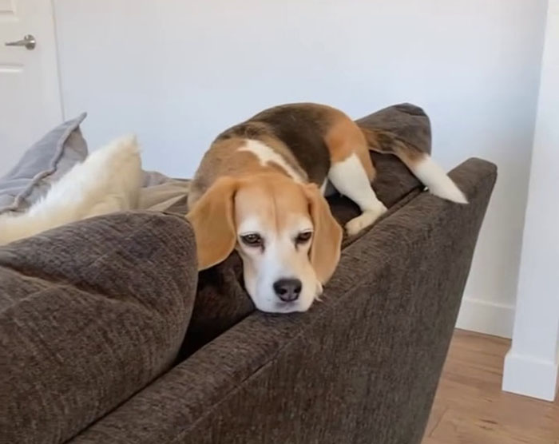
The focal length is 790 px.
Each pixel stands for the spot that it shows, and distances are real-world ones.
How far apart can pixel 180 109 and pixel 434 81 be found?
1067mm

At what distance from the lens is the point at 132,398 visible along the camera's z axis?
823 mm

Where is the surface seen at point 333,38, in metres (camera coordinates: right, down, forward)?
(0.19, -0.66, 2.81)

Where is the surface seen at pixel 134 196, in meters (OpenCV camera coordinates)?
(-0.25, -0.04, 1.37)

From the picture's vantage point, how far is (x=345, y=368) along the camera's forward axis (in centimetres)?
111

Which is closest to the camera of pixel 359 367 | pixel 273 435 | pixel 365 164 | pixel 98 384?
pixel 98 384

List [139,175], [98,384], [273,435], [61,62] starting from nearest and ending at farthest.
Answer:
[98,384] < [273,435] < [139,175] < [61,62]

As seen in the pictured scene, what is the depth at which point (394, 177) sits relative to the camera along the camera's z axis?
1722mm

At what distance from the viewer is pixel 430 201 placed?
58.3 inches

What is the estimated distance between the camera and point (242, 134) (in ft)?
5.60

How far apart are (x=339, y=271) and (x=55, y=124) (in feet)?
8.63

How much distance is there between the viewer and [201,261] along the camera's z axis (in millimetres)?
1102

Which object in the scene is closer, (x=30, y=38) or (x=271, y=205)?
(x=271, y=205)

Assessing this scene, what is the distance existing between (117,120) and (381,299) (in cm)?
241

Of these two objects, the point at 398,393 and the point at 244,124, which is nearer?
the point at 398,393

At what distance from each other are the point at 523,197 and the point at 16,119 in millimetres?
2265

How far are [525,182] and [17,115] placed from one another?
2.26 metres

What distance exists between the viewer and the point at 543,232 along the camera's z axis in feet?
7.52

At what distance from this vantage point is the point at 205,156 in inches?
65.7

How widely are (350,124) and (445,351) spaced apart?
22.1 inches

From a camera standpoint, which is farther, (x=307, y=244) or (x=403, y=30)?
(x=403, y=30)

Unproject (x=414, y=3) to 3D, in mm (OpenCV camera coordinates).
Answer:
(454, -736, 2648)

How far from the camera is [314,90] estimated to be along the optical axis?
2904 millimetres
